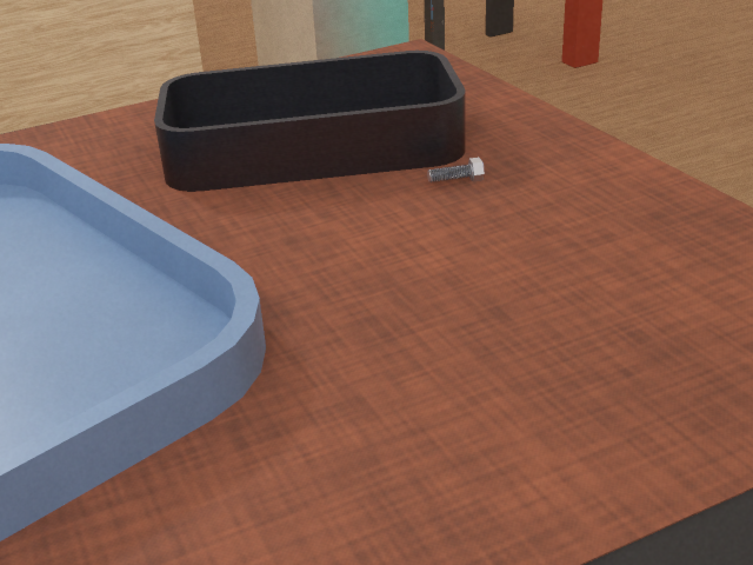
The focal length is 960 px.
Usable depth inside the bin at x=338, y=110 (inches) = 1.0
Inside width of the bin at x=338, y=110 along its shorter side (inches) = 2.8
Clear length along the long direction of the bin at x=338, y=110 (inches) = 5.5
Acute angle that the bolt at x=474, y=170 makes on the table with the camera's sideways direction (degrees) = 12
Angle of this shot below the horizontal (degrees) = 32
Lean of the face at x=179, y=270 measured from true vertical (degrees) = 0
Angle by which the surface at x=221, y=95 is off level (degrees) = 90
